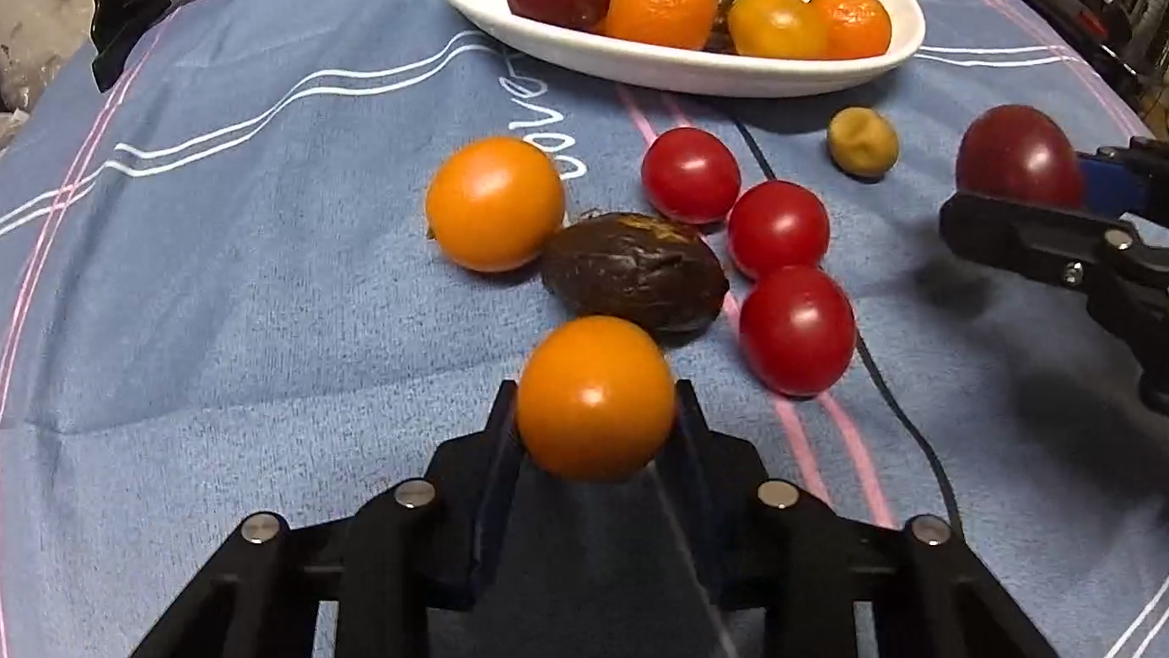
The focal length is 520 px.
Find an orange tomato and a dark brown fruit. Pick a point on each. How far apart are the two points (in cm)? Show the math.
Orange tomato: at (595, 396), depth ≈ 9.6 cm
Dark brown fruit: at (633, 276), depth ≈ 11.4 cm
Gap across the image ≈ 2.4 cm
Depth gap = 11.4 - 9.6 = 1.8 cm
Total distance = sqrt(gap across the image^2 + depth gap^2) = sqrt(2.4^2 + 1.8^2) = 3.0 cm
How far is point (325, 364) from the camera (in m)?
0.130
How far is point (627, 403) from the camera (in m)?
0.097
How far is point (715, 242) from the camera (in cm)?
15.7
